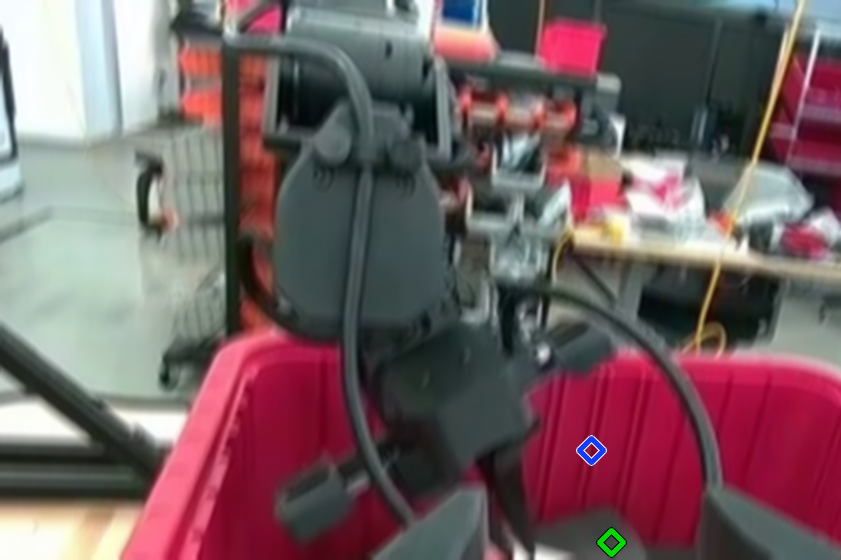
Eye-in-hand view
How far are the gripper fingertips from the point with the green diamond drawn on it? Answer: approx. 42.5 centimeters
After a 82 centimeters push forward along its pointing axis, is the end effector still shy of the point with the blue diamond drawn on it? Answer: no
